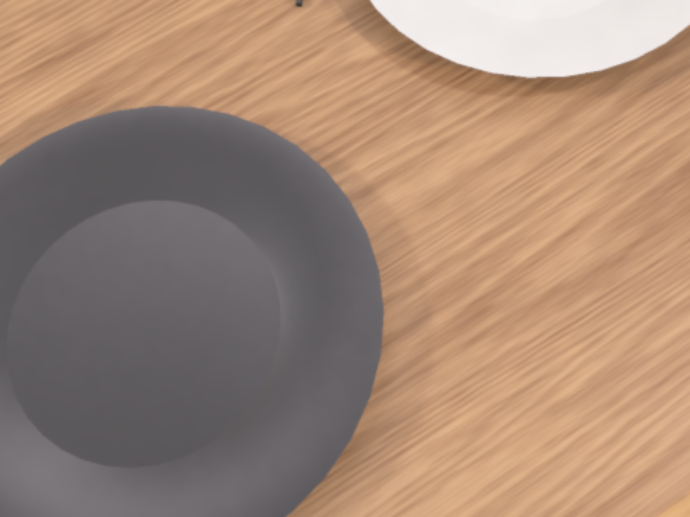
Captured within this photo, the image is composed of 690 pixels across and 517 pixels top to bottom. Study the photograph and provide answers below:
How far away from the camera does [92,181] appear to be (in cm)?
53.4

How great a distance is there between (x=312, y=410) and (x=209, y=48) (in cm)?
23.7

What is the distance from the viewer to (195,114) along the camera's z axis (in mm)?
538

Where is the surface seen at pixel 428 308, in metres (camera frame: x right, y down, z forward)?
(0.044, 0.026, 0.499)

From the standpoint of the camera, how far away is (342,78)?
55.7 centimetres

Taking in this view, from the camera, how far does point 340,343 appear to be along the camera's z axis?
1.584 ft

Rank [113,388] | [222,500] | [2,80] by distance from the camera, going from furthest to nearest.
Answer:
[2,80] → [113,388] → [222,500]

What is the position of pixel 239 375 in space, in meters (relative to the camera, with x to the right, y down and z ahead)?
(-0.055, 0.061, 0.490)

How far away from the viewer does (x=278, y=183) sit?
521mm

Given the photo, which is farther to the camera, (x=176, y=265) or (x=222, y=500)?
(x=176, y=265)

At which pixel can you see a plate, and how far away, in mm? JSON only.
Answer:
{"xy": [140, 343], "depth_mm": 501}

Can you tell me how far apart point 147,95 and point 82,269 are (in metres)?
0.116

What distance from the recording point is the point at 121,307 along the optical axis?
509mm

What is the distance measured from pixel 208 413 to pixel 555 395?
17.6cm

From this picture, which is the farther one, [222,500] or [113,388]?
[113,388]

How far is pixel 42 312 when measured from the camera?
1.678ft

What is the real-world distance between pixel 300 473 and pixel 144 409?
3.57 inches

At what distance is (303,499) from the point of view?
1.483 feet
